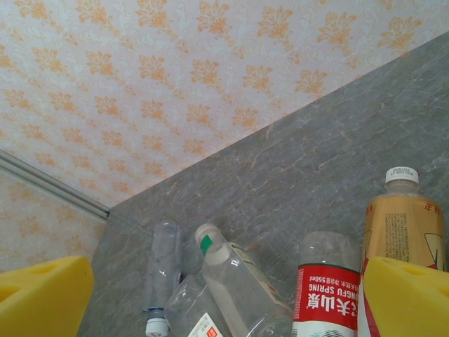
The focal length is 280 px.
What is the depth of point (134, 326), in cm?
47.4
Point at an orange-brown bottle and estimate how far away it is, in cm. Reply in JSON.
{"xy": [404, 228], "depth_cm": 23.6}
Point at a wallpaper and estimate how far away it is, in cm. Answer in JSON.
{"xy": [123, 91], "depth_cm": 52.9}
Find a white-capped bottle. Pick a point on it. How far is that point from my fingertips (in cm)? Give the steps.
Where the fingertips would meet: at (228, 269), depth ≈ 9.3 cm
White-capped bottle: at (255, 312), depth ≈ 28.3 cm
Forward = object depth − fingertip depth = 28.3 − 9.3 = 19.0 cm
Right of the fingertips ≈ 2.8 cm
Down from the fingertips ≈ 11.6 cm
Total distance = √(forward² + right² + down²) = √(19.0² + 2.8² + 11.6²) = 22.4 cm
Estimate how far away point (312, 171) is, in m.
0.42
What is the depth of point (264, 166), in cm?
49.2
